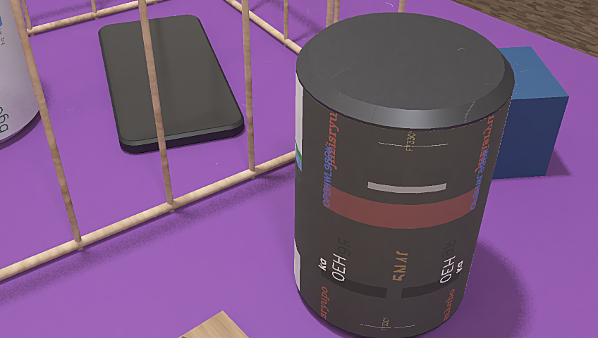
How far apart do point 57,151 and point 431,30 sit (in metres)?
0.155

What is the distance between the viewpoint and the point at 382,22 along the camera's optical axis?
0.829 feet

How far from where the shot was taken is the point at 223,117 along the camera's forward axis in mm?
383

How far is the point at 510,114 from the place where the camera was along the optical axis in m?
0.331

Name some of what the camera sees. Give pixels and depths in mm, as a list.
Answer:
- phone (180, 84): 409 mm

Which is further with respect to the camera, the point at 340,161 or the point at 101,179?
the point at 101,179

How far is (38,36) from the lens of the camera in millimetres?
471

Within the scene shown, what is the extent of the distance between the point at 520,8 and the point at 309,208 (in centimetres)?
243.1

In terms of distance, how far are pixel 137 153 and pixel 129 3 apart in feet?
0.579

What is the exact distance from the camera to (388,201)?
22.7 centimetres

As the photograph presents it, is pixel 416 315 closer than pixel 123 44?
Yes

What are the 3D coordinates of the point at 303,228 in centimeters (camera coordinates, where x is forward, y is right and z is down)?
(26.3, 0.2, 2.3)

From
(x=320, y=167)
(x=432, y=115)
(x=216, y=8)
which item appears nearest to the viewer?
(x=432, y=115)

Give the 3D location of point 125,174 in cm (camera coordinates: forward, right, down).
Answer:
(35.6, -8.9, 0.3)

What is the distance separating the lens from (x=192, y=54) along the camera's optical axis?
0.437m

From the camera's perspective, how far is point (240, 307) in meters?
0.289

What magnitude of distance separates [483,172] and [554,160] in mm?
155

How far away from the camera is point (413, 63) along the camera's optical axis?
0.230 meters
